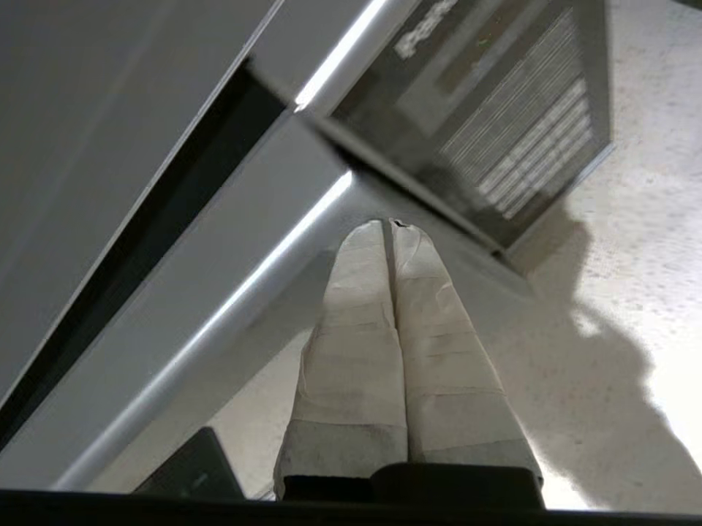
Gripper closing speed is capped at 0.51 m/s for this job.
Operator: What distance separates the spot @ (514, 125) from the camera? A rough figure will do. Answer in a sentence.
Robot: It's 18 centimetres away.
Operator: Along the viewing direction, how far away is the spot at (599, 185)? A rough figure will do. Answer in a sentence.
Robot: I'd say 34 centimetres.
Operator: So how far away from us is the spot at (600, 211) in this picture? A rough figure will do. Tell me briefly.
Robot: Around 34 centimetres.
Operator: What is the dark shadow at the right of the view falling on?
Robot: The pale speckled surface
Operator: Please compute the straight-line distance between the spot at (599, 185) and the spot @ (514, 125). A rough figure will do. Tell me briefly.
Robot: Best guess: 19 centimetres.
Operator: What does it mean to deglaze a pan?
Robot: Loosening browned bits with liquid
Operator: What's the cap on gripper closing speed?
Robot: The gripper closing speed is capped at 0.51 m/s.
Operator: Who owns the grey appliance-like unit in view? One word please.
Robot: Unknown
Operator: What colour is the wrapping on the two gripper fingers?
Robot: The wrapping on the gripper fingers is off-white.
